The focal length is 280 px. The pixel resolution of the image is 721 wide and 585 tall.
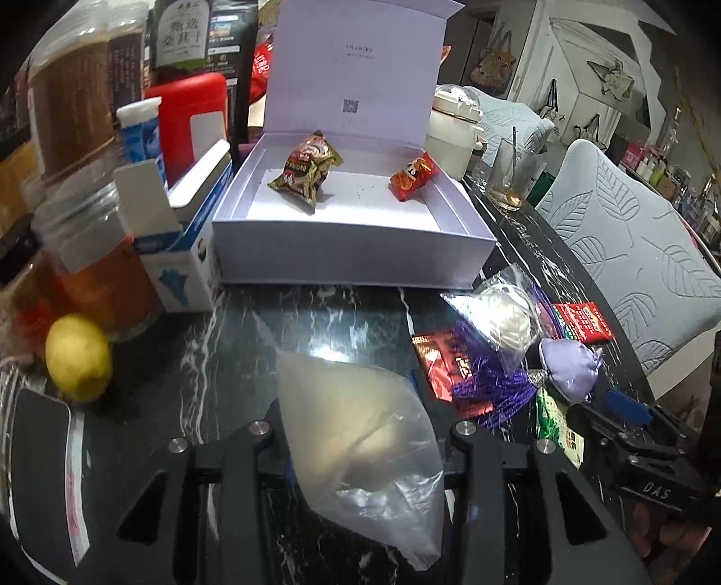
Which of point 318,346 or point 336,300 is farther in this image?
point 336,300

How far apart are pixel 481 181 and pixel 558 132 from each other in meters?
1.986

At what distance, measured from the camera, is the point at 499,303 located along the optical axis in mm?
212

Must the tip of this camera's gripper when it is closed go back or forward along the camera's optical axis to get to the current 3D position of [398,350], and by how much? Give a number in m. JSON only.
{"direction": "forward", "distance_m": 0.060}

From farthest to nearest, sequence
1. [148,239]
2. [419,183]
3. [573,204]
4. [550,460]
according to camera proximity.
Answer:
[573,204]
[419,183]
[148,239]
[550,460]

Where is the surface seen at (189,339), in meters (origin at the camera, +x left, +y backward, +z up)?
(0.117, -0.165, -0.025)

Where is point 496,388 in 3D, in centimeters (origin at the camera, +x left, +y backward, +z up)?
(-9.5, -16.8, -5.9)

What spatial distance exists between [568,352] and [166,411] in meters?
0.293

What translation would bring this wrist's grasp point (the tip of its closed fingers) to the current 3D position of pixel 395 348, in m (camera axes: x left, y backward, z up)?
(-0.026, -0.061, 0.003)

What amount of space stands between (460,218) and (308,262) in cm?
16.4

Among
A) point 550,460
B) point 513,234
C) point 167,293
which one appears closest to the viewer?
point 550,460

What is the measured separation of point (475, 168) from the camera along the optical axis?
1.716ft

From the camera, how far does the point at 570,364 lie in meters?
0.166

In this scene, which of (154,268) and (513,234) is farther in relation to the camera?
(513,234)

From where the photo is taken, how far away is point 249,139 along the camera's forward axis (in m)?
0.321

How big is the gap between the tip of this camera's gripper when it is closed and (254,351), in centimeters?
7.9

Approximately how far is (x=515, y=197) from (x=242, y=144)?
434 millimetres

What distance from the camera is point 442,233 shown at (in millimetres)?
193

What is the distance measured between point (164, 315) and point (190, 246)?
0.072 m

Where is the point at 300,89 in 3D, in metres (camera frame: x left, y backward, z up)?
(0.074, -0.267, 0.273)

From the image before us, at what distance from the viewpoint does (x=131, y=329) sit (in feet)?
0.487

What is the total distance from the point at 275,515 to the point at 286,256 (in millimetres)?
168

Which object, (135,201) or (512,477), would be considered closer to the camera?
(512,477)

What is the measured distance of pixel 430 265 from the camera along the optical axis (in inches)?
8.53

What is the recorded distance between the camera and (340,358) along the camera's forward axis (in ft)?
0.590

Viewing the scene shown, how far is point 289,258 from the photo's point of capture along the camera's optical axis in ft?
0.638

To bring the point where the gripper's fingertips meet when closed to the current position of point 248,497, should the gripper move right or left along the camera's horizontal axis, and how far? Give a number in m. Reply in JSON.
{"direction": "left", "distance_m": 0.026}
